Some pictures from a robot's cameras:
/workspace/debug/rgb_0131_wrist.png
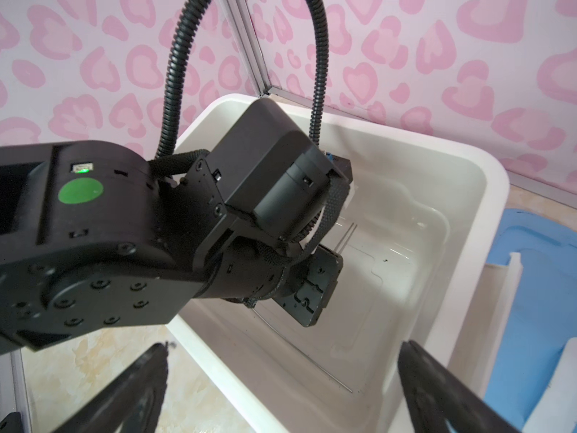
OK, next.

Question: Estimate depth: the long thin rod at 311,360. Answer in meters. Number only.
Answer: 0.300

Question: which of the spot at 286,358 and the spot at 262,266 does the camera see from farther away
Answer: spot at 286,358

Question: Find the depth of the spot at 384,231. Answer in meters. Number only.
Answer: 0.326

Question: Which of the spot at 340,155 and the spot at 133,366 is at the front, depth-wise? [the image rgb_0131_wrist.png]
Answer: spot at 133,366

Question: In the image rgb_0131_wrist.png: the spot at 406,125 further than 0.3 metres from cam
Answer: yes

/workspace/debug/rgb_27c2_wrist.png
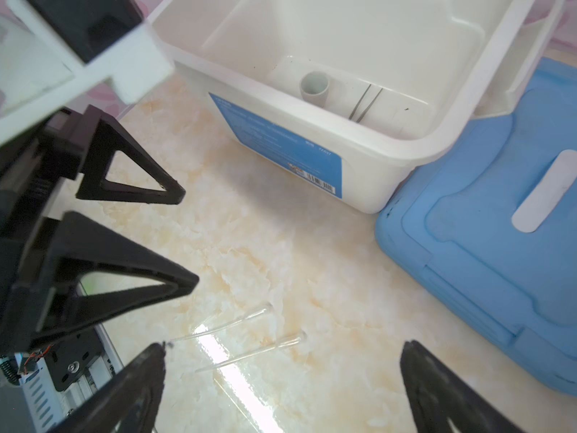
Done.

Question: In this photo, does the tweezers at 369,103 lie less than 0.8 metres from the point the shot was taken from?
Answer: yes

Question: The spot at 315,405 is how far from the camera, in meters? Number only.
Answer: 0.264

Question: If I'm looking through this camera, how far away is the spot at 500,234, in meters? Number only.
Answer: 0.273

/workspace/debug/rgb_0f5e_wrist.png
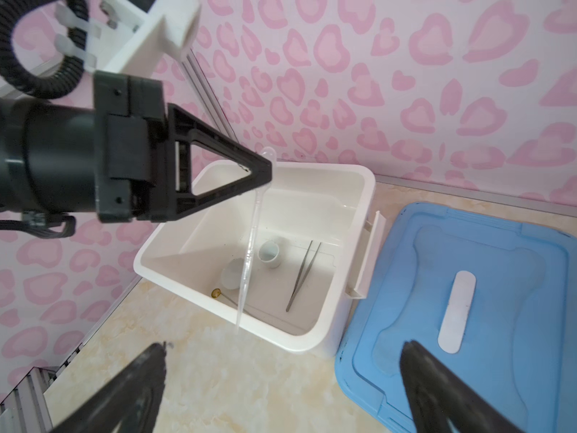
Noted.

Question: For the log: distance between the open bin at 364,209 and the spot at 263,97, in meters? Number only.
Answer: 0.443

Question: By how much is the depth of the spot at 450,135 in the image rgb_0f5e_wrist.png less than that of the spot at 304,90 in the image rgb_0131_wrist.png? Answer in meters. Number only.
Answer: 0.145

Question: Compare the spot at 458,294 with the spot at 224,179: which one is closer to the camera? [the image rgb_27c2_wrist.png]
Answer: spot at 458,294

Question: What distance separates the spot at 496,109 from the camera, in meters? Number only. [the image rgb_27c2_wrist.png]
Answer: 0.167

